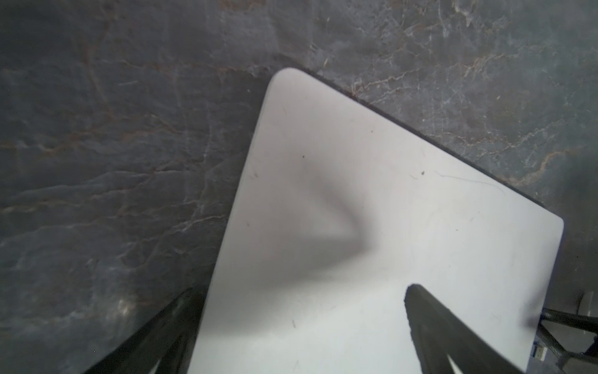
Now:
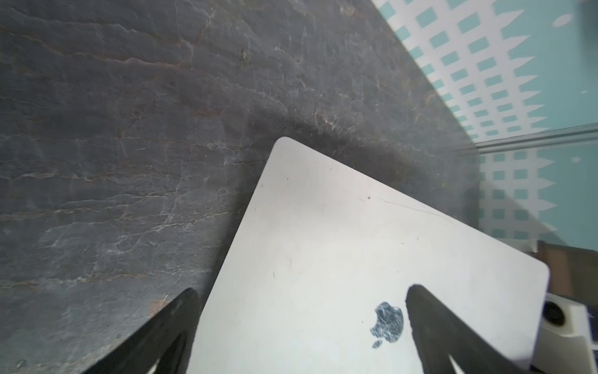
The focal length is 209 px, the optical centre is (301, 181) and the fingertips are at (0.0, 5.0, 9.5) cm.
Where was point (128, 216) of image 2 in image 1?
[130, 210]
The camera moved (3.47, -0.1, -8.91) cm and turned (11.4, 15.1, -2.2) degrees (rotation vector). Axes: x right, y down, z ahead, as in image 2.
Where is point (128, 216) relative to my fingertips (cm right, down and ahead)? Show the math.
Match in image 1: (130, 210)
Lens distortion: small
Without the rotation = (130, 210) rotated by (-11.4, -15.1, 2.2) degrees = (-9, 262)
Disparity in x = -9 - 128 = -137 px
Pixels from centre = -9 - 301 = -310 px
Depth = (focal length × move right - pixels from centre × move ahead) / disparity = (209 × 3.47 - (-310) × (-8.91)) / (-137) = (725.23 - 2762.1) / (-137) = -2036.87 / (-137) = 14.9 cm
Right of the camera = (x - centre x) × depth / focal length = (128 - 301) × 14.9 / 209 = -12.3 cm
Down from the camera = (y - centre y) × depth / focal length = (216 - 181) × 14.9 / 209 = 2.5 cm
From the fingertips = (right, down, depth) - fingertips = (-12.3, 2.5, 14.9) - (0.0, 5.0, 9.5) = (-12.3, -2.5, 5.4) cm
Is that point where the fingertips would close? no
